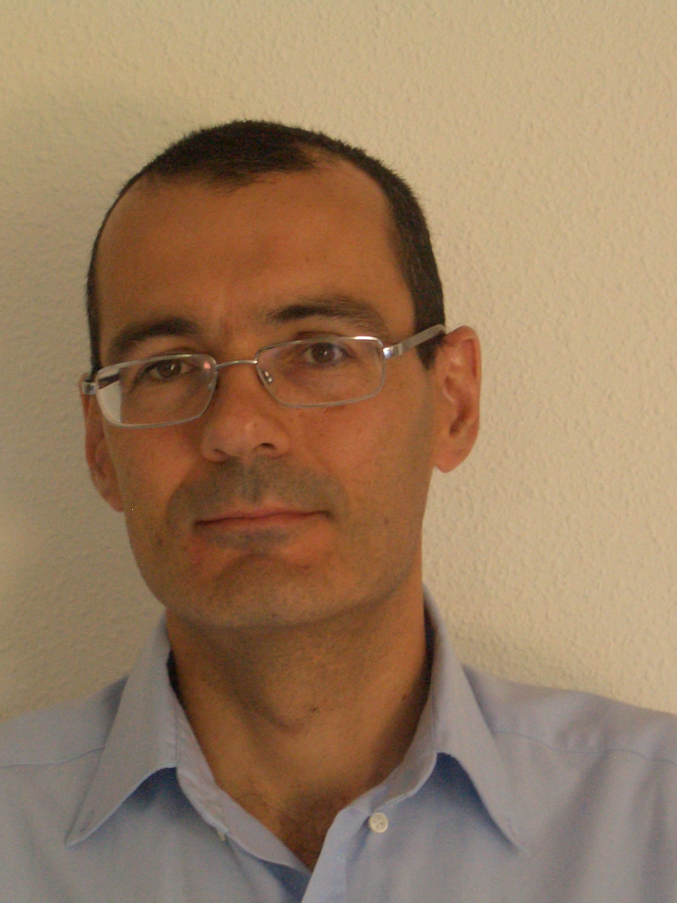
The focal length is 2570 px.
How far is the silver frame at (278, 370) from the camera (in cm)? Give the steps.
Edge pixels: (80, 379), (446, 333)
Actual span ~ 16.3 cm
Span in pixels = sqrt((446 - 80)**2 + (379 - 333)**2) = 369 px
Depth = focal length * actual span / span in pixels = 2570 * 16.3 / 369 = 113.5 cm
